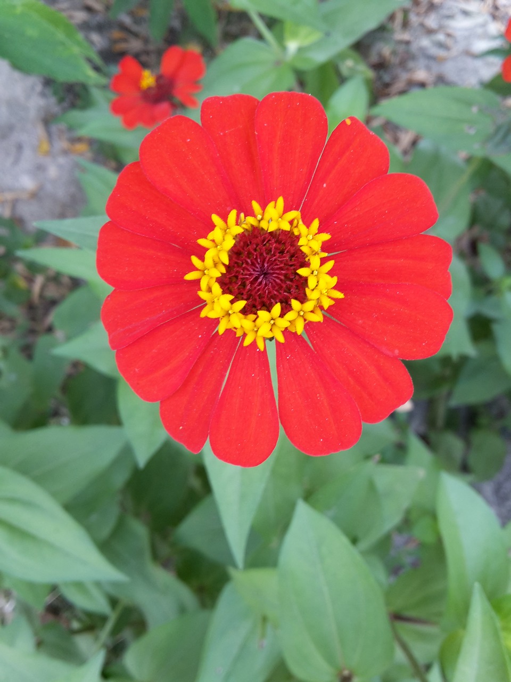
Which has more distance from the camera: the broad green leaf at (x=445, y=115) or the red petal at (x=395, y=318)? The broad green leaf.
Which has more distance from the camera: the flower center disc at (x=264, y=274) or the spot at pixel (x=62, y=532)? The spot at pixel (x=62, y=532).
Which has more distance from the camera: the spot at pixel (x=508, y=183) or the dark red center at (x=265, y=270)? The spot at pixel (x=508, y=183).
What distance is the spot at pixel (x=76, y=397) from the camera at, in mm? 269 mm.
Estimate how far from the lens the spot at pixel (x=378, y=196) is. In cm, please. 13.6 cm.
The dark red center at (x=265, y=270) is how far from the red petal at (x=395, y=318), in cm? 2.8 cm.
